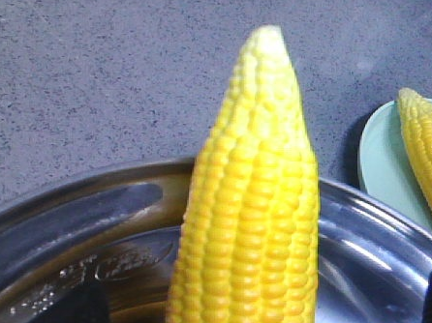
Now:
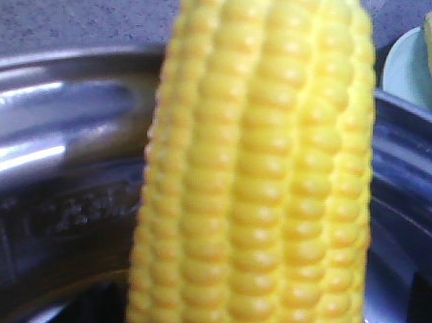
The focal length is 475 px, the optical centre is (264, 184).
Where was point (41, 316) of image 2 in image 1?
out of view
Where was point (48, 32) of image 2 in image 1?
[90, 112]
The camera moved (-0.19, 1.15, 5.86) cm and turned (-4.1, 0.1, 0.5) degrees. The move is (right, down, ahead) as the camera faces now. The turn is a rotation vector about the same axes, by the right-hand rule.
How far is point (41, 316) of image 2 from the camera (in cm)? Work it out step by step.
In image 1: out of view, so can't triangulate
Depth by eye ≈ 13.9 cm
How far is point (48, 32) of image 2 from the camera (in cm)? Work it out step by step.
In image 1: (90, 112)
Lens distortion: small
With the camera's turn undone = (90, 112) rotated by (4.1, -0.1, -0.5) degrees = (86, 78)
Disparity in y = 78 − 32 = 46 px
Pixels from centre = 78 − 184 = -106 px
Depth = (focal length × move down − pixels from centre × move ahead) / disparity = (475 × 1.15 − (-106) × 5.86) / 46 = (546.25 − (-621.16)) / 46 = 1167.41 / 46 = 25.4 cm
